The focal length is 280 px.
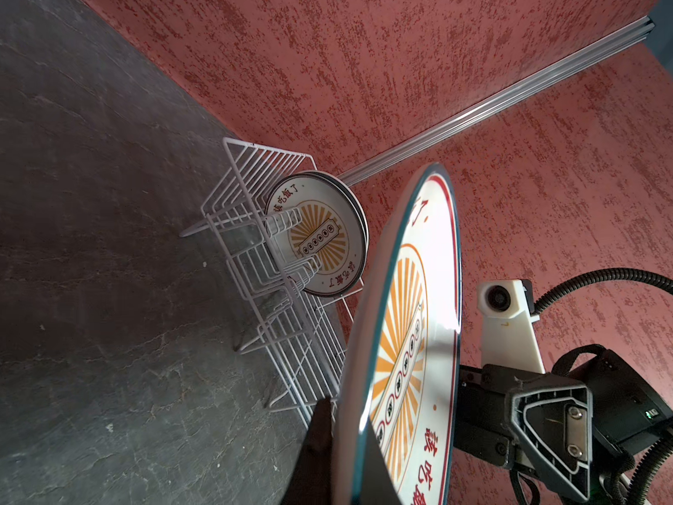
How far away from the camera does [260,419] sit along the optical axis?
351 mm

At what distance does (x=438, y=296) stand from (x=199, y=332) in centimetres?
25.4

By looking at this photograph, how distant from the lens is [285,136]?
653 millimetres

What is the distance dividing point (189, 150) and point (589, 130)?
904 mm

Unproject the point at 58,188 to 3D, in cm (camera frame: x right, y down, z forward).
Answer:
(-22.6, -4.9, 23.2)

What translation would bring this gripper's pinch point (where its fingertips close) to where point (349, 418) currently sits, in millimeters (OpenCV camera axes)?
(3, -15, -29)

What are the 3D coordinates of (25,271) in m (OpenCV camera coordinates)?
(-0.211, 0.012, 0.195)

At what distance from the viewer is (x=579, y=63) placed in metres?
0.712

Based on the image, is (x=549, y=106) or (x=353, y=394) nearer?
(x=353, y=394)

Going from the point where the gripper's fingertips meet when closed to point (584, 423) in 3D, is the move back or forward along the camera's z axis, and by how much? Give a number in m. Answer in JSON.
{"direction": "forward", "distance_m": 0.083}

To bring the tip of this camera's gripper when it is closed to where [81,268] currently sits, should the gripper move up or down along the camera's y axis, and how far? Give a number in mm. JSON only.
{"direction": "up", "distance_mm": 38}

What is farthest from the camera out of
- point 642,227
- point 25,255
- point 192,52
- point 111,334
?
point 642,227

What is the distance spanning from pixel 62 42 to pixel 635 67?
111.4cm

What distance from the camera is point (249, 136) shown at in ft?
2.028

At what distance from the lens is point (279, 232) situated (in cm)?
50.3

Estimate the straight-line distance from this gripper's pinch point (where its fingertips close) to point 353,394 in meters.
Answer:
0.034

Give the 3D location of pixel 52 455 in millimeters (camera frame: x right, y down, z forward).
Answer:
(-174, 116, 176)

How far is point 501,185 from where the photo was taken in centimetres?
74.6

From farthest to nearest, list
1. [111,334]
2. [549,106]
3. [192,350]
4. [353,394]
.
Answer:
[549,106] > [192,350] > [111,334] > [353,394]

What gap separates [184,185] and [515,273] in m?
0.733

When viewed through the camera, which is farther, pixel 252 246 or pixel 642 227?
pixel 642 227

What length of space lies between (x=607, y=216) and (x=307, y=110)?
0.728m

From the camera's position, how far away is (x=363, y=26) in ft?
1.546

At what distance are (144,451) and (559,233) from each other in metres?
0.852

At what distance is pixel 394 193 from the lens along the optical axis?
0.842 m

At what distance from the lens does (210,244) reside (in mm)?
380
